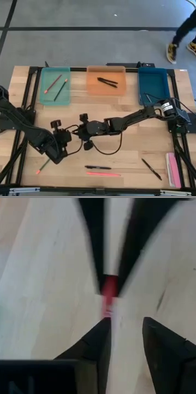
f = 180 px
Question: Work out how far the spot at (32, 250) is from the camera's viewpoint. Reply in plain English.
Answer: 275 millimeters, roughly.

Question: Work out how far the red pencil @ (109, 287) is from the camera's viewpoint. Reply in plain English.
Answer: 121 millimeters, roughly.

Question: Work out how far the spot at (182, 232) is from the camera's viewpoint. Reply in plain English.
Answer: 206 millimeters, roughly.

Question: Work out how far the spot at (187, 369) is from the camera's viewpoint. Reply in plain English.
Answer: 53 millimeters, roughly.

